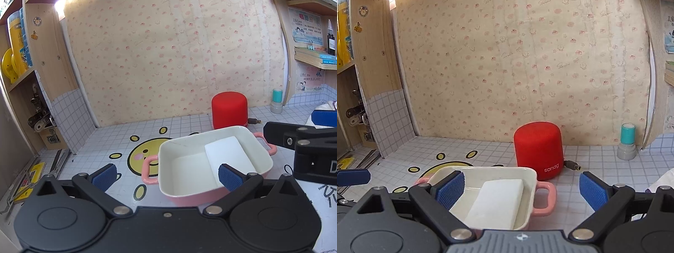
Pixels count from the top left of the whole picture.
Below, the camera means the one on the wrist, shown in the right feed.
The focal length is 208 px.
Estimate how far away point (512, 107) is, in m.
0.429
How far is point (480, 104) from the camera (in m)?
0.453
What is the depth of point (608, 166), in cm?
33.8
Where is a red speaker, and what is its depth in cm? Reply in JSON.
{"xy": [538, 154], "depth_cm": 30.4}
